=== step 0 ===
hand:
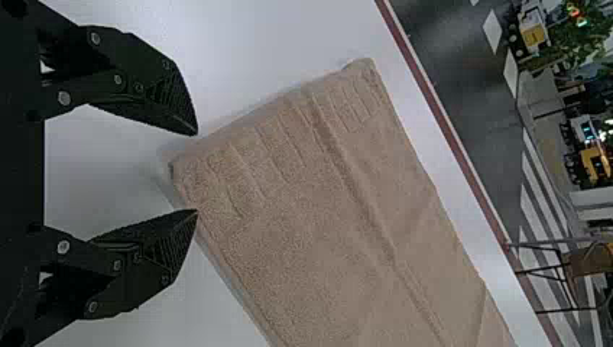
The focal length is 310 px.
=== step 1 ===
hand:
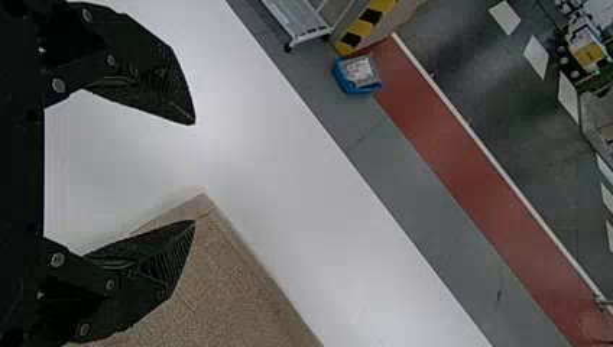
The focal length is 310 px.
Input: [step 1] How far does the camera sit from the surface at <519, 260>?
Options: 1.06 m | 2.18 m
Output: 2.18 m
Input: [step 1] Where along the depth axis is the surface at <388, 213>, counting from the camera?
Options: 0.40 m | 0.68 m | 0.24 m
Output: 0.40 m
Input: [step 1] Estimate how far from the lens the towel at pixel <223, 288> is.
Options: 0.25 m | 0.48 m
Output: 0.25 m
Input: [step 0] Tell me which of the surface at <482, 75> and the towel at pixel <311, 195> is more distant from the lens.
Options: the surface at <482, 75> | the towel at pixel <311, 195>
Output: the surface at <482, 75>
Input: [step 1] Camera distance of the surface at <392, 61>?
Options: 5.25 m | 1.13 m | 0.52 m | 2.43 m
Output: 2.43 m
